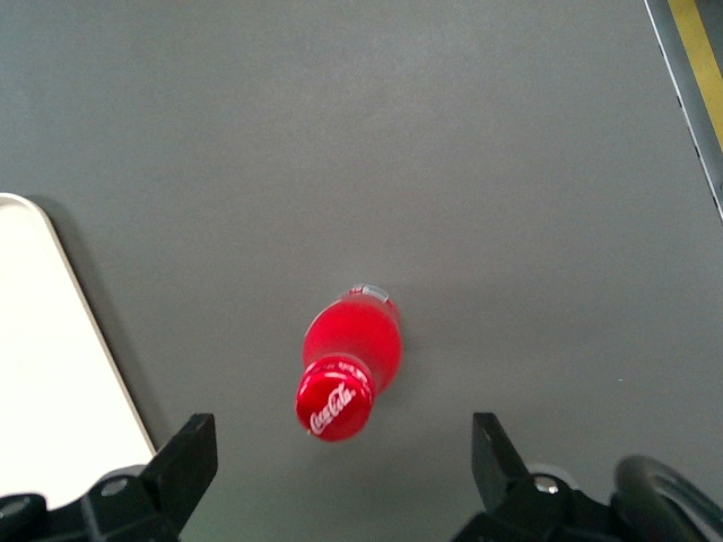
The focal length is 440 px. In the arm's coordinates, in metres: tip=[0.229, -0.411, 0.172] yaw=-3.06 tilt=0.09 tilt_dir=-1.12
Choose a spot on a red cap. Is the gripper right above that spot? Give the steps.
Red cap: pixel (334, 395)
Spot straight below the gripper: (339, 421)
Offset right in the picture ≈ -0.001 m
Offset up in the picture ≈ 0.011 m
Picture right, in the arm's axes = (cos(yaw), sin(yaw)) = (cos(-3.06), sin(-3.06)) = (-0.997, -0.082)
Picture up, in the arm's axes = (-sin(yaw), cos(yaw)) = (0.082, -0.997)
Move = offset right × picture right + offset up × picture up = -0.001 × (-0.997, -0.082) + 0.011 × (0.082, -0.997) = (0.002, -0.011) m
Target = tip + move = (0.229, -0.411) + (0.002, -0.011) = (0.231, -0.422) m
Length of the move = √(0.002² + (-0.011)²) = 0.011 m
Lined up (within 0.02 m)? 0.011 < 0.02, so yes
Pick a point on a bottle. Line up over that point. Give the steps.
Bottle: pixel (353, 341)
Spot straight below the gripper: (339, 421)
Offset right in the picture ≈ 0.003 m
Offset up in the picture ≈ 0.022 m
Picture right, in the arm's axes = (cos(yaw), sin(yaw)) = (cos(-3.06), sin(-3.06)) = (-0.997, -0.082)
Picture up, in the arm's axes = (-sin(yaw), cos(yaw)) = (0.082, -0.997)
Move = offset right × picture right + offset up × picture up = 0.003 × (-0.997, -0.082) + 0.022 × (0.082, -0.997) = (-0.001, -0.022) m
Target = tip + move = (0.229, -0.411) + (-0.001, -0.022) = (0.228, -0.433) m
Length of the move = √((-0.001)² + (-0.022)²) = 0.022 m
Lined up to begin with (within 0.02 m)? 0.022 ≥ 0.02, so no
